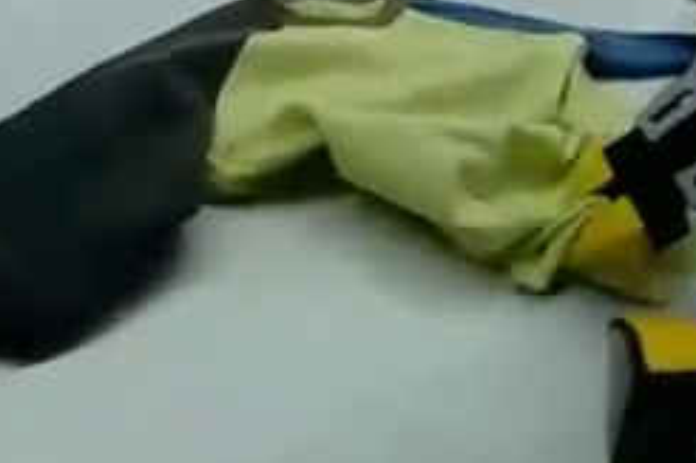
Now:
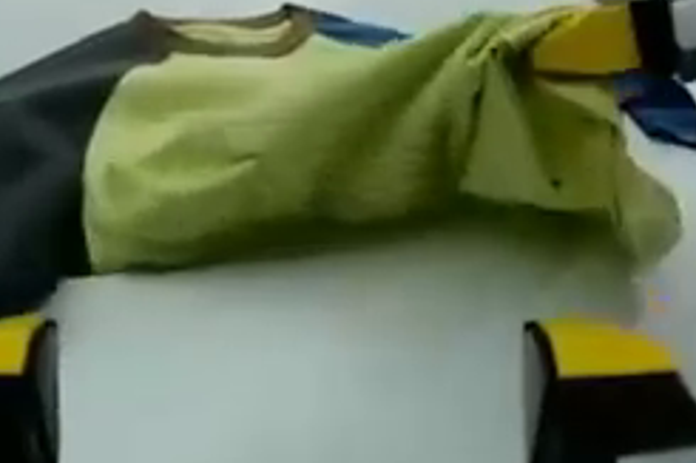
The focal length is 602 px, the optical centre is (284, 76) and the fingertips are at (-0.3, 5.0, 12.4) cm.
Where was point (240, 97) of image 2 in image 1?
[347, 62]
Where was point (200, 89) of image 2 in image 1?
[312, 55]
